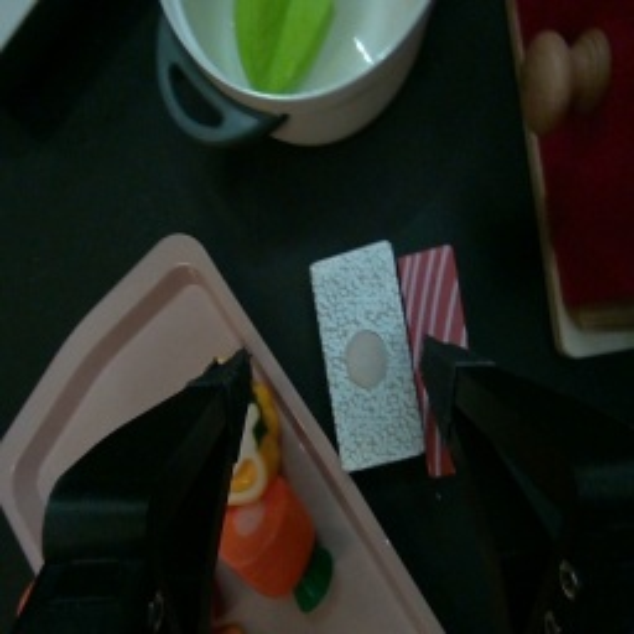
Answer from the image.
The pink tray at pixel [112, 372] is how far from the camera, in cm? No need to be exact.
20 cm
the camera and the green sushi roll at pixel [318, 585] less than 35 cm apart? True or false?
true
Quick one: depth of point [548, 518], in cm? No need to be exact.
16 cm
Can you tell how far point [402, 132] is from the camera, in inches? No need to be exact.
7 in
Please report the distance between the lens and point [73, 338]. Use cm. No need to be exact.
19 cm
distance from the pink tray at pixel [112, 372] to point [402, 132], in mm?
168 mm
